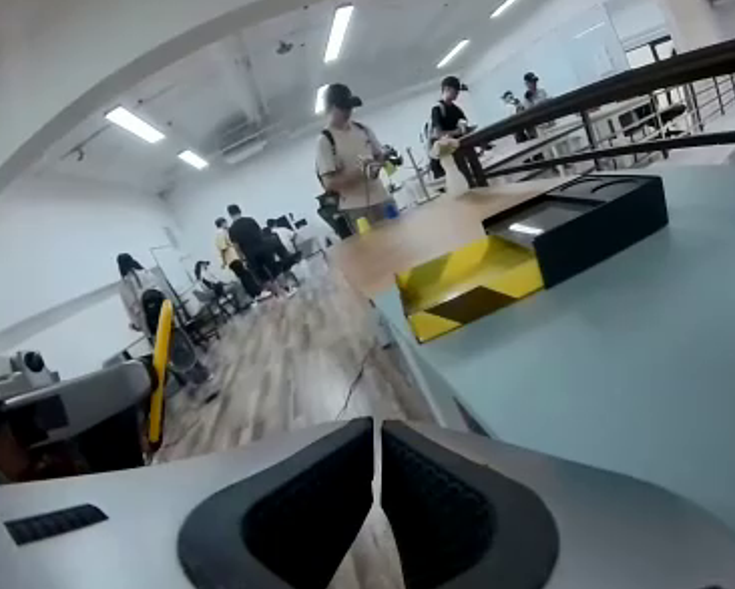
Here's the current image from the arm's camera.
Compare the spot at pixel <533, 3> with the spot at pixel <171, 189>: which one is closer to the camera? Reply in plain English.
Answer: Comparing the spot at pixel <533, 3> with the spot at pixel <171, 189>, the nearer to the camera is the spot at pixel <533, 3>.
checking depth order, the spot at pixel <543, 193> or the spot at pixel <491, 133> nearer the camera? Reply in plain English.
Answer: Depth-wise, of the spot at pixel <543, 193> and the spot at pixel <491, 133>, the nearer is the spot at pixel <543, 193>.
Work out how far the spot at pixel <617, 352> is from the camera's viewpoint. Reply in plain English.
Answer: Relative to the camera, the spot at pixel <617, 352> sits at a depth of 0.24 m.
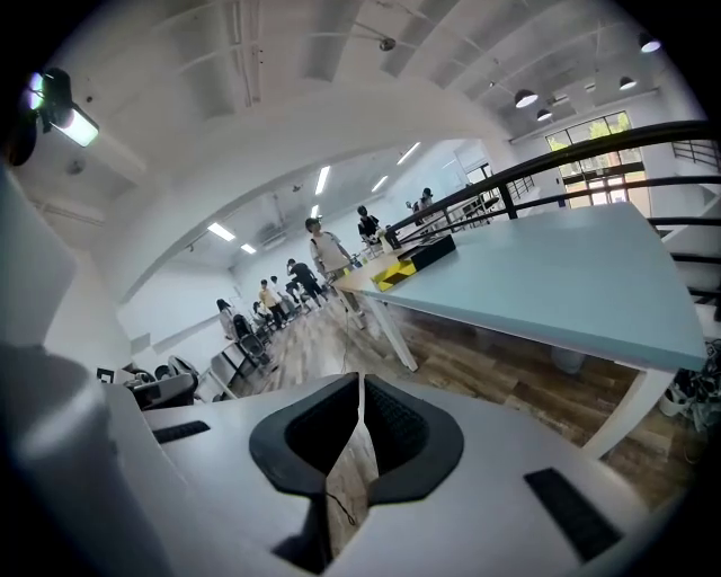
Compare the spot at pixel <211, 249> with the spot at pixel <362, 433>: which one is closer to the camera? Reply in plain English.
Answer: Comparing the spot at pixel <211, 249> with the spot at pixel <362, 433>, the nearer to the camera is the spot at pixel <362, 433>.
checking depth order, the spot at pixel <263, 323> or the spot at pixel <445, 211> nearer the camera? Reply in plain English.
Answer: Depth-wise, of the spot at pixel <263, 323> and the spot at pixel <445, 211>, the nearer is the spot at pixel <445, 211>.
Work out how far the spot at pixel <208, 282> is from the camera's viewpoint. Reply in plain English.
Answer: Relative to the camera, the spot at pixel <208, 282> sits at a depth of 3.66 m.
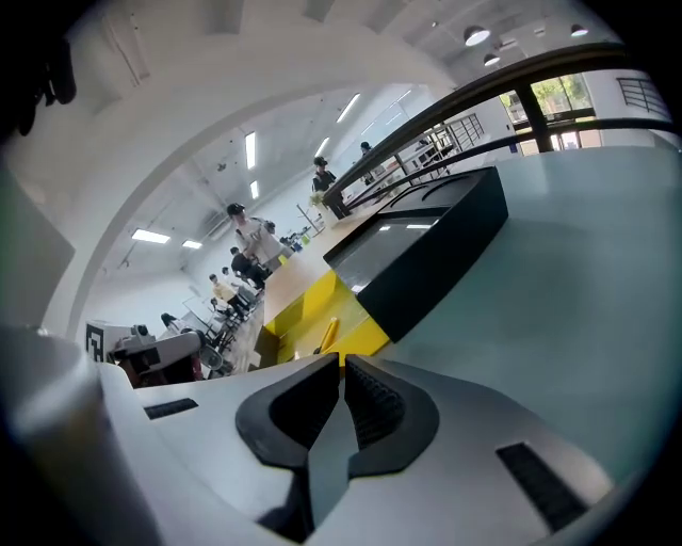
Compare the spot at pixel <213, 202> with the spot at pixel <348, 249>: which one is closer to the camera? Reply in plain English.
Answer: Comparing the spot at pixel <213, 202> with the spot at pixel <348, 249>, the nearer to the camera is the spot at pixel <348, 249>.
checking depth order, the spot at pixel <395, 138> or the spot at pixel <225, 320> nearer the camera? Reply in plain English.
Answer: Depth-wise, of the spot at pixel <395, 138> and the spot at pixel <225, 320>, the nearer is the spot at pixel <395, 138>.
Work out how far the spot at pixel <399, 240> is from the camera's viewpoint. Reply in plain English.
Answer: Relative to the camera, the spot at pixel <399, 240> sits at a depth of 0.19 m.
